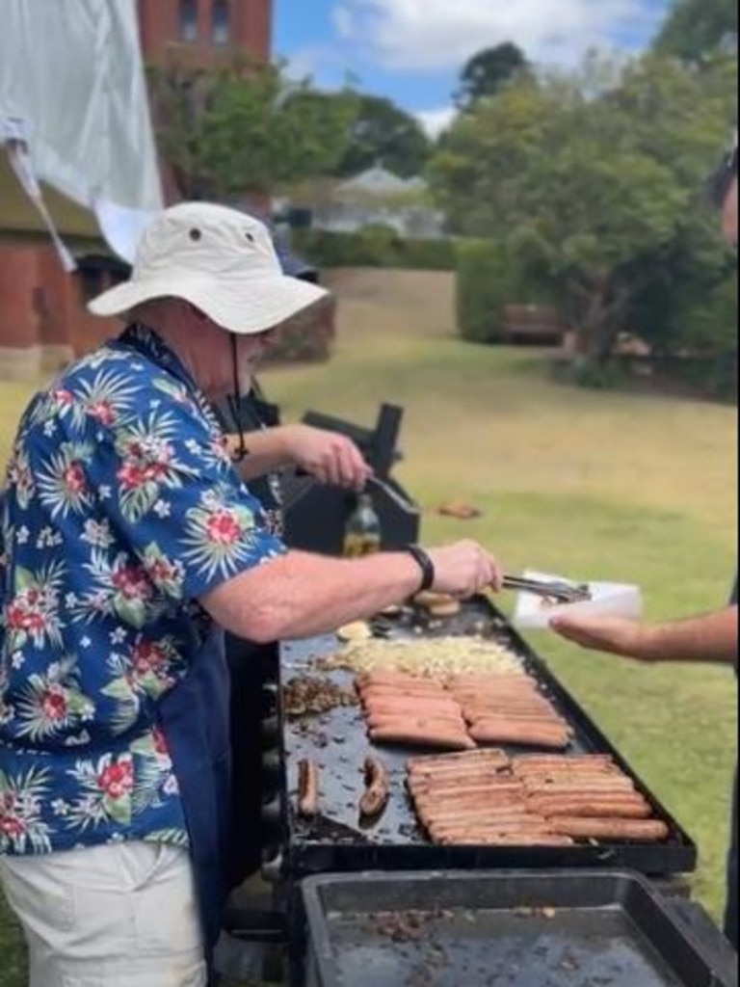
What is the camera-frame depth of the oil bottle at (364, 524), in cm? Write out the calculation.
Edge pixels: (366, 493), (360, 556)
Physical size across the view: about 19.3 cm
Size in the image = sqrt((366 - 360)^2 + (556 - 493)^2) = 63 px
Focal length: about 1320 px
Distance from the camera = focal length * physical size / size in the image = 1320 * 19.3 / 63 = 404.4 cm
